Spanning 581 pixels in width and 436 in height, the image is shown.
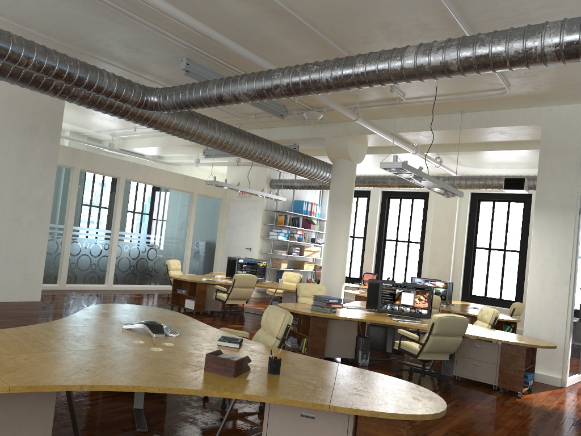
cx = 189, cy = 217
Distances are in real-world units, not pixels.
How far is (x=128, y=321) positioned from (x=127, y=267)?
29.6 feet

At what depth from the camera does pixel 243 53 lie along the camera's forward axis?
6406 mm

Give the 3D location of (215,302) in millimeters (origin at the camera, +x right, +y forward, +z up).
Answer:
(579, 11256, -1898)

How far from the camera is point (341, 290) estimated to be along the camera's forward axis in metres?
10.8

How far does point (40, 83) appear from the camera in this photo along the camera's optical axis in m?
6.49

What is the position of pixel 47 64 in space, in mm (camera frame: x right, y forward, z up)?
(-1680, 5951, 1815)

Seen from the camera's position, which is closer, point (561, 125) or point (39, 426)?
point (39, 426)

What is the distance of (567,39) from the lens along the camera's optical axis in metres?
3.90

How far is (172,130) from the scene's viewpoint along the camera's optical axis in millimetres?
8323

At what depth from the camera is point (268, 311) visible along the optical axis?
5436 millimetres

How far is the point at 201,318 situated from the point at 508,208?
33.9ft

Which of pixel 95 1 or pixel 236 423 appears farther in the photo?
pixel 95 1

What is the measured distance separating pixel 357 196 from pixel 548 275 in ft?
33.0

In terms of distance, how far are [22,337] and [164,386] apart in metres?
1.40

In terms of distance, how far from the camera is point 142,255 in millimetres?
14348

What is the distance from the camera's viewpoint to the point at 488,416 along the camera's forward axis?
5.74 meters

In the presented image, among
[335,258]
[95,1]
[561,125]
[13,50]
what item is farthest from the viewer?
[335,258]

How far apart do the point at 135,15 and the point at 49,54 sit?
134 cm

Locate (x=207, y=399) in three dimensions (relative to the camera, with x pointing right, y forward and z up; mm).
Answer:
(179, 5181, -1872)

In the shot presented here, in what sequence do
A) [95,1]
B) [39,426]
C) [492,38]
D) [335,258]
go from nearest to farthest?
[39,426] → [492,38] → [95,1] → [335,258]

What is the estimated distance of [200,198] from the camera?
1600cm

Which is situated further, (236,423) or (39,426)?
(236,423)

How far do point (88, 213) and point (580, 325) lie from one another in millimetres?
10336
